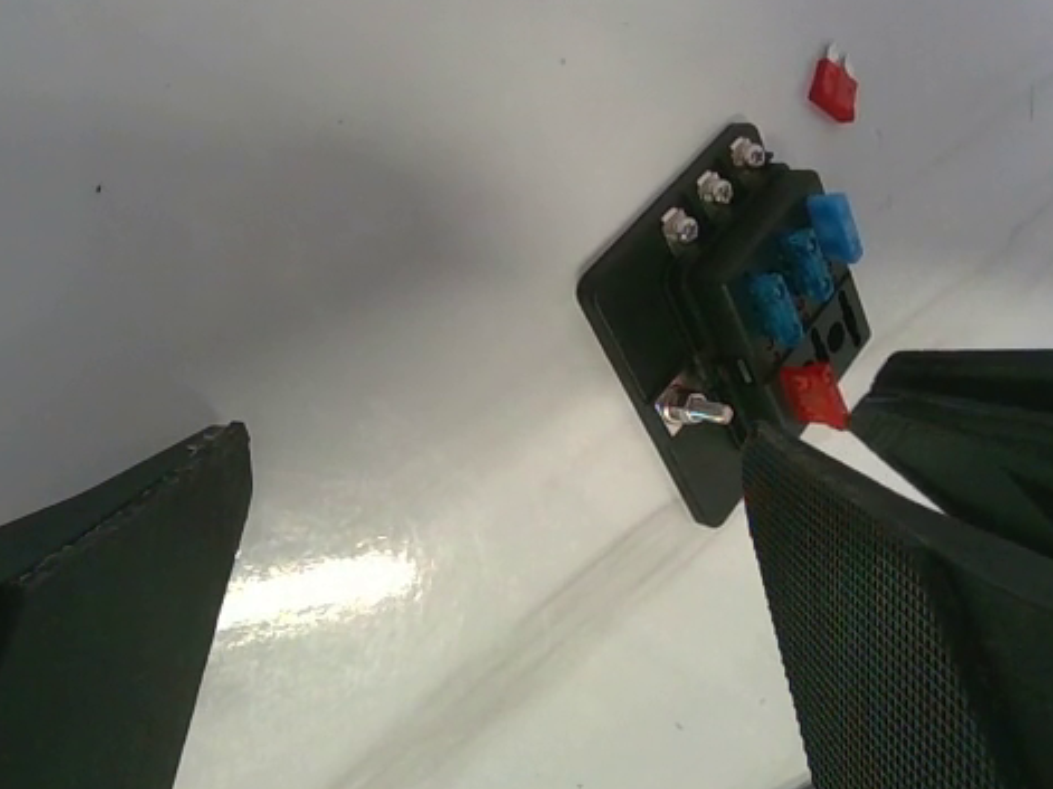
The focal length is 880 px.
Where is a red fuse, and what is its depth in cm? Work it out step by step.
Location: (835, 81)
Opposite edges: (833, 45), (833, 119)
Size in the image = 119 − 45 = 74 px
Real size ≈ 2.1 cm
Depth = focal length × real size / size in the image = 880 × 2.1 / 74 = 25.0 cm
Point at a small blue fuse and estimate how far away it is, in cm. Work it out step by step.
Location: (835, 224)
Opposite edges: (824, 194), (846, 262)
Size in the image = √((846 − 824)² + (262 − 194)²) = 71 px
Real size ≈ 1.8 cm
Depth = focal length × real size / size in the image = 880 × 1.8 / 71 = 22.3 cm
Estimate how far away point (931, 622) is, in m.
0.085
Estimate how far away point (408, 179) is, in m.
0.169
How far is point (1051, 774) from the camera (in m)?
0.068
